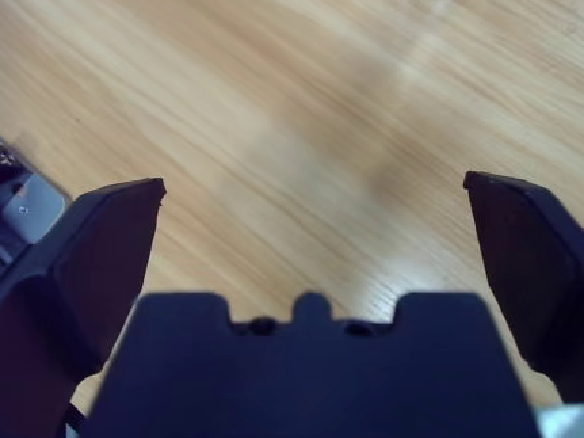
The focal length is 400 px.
Input: Looking at this photo, what's the depth of the surface at x=46, y=95?
Output: About 32.1 centimetres
Input: Can you estimate how far the surface at x=8, y=128 is from the surface at x=441, y=187?
Output: About 33.3 centimetres
Input: How far does the camera sit from the surface at x=441, y=187?
Output: About 27.0 centimetres
